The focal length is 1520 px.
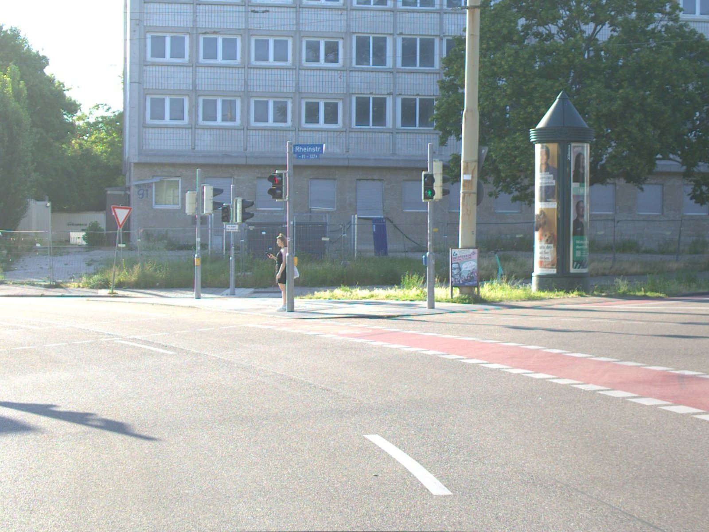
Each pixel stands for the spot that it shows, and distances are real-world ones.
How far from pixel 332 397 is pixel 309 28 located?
178 feet

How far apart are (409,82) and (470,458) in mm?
58514

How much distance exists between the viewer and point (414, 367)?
18.0 m

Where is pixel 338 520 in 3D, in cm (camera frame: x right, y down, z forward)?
(-9, 139, 836)

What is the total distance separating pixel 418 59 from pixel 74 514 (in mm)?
67749

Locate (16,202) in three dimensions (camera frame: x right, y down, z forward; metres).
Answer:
(-14.90, -2.79, 66.81)

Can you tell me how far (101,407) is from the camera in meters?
14.1

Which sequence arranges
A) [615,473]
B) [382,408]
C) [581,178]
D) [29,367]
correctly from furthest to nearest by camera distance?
[581,178] > [29,367] > [382,408] > [615,473]

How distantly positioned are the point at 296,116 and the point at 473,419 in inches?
2189

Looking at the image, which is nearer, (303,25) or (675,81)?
(675,81)

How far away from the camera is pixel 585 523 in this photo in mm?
8214

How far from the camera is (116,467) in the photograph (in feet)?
34.1

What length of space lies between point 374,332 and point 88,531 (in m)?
16.0

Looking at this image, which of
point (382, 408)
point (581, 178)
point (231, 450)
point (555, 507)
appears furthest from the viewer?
point (581, 178)

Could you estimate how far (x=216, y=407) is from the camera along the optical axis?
46.2 ft

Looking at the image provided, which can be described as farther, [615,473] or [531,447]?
[531,447]

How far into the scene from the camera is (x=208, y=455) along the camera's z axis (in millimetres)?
10793

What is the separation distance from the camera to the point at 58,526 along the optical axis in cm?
825

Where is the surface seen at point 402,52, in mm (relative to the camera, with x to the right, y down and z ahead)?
(2179, -9560, 68554)

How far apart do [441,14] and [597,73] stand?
58.2 feet

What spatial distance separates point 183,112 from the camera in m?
67.2

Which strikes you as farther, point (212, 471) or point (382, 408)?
point (382, 408)

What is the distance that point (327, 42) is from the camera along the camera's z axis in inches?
2678
